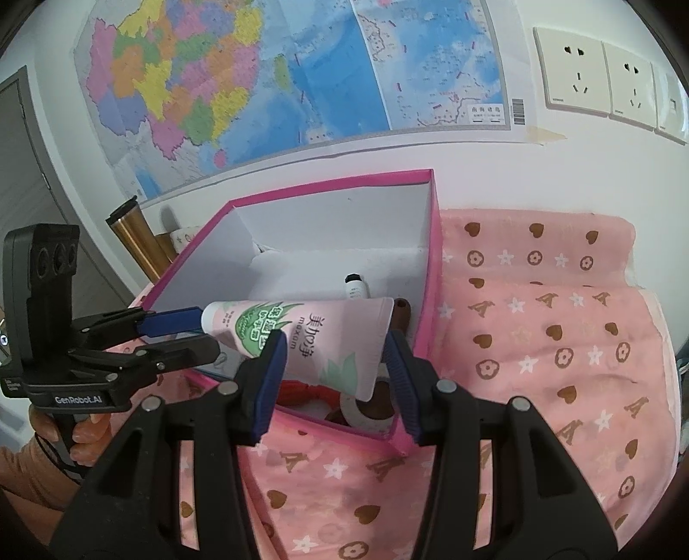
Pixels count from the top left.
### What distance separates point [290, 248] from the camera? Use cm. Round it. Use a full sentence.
The camera is separated from point [290, 248] by 39 centimetres.

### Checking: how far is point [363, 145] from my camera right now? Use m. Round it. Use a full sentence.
The estimated depth of point [363, 145] from the camera is 0.28 metres.

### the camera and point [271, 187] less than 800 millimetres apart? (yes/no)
yes

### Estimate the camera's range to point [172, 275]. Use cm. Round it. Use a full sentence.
Seen from the camera, point [172, 275] lies at a depth of 28 centimetres.

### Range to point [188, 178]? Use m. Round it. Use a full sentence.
The depth of point [188, 178] is 0.43 metres.

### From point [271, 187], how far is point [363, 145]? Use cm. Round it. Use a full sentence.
Measured point to point, point [271, 187] and point [363, 145] are 16 centimetres apart.

